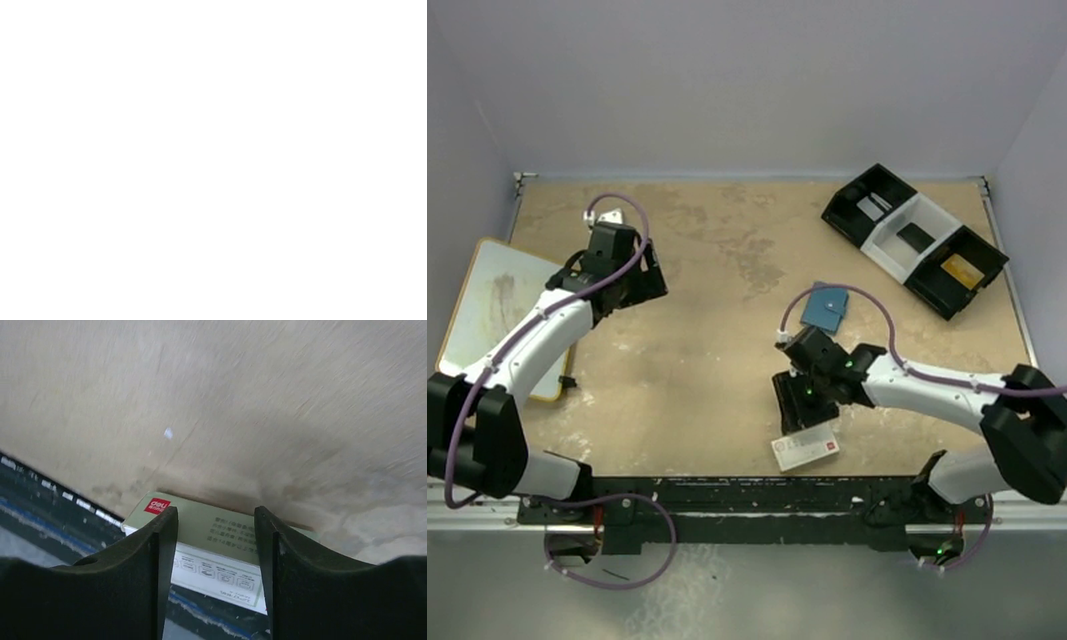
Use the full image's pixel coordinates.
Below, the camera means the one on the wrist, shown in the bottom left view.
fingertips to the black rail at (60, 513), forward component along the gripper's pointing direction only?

4.4 cm

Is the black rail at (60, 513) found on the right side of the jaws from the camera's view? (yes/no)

no

